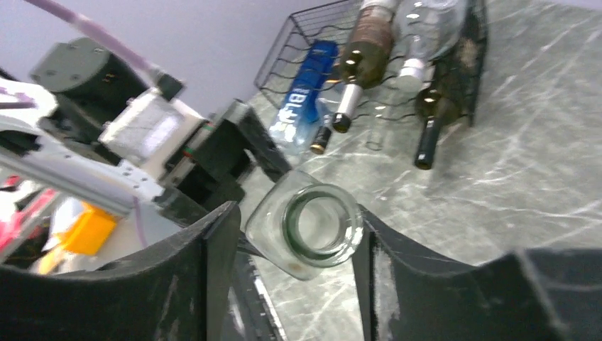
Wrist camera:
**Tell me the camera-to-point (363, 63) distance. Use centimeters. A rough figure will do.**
Roughly 45 cm

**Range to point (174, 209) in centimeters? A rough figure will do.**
Roughly 22 cm

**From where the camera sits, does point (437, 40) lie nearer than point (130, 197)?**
Yes

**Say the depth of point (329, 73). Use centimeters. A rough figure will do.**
Roughly 65 cm

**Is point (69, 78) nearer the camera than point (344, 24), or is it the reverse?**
Point (69, 78)

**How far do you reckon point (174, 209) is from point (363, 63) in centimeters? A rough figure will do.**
Roughly 34 cm

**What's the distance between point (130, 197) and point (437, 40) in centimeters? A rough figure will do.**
Roughly 85 cm

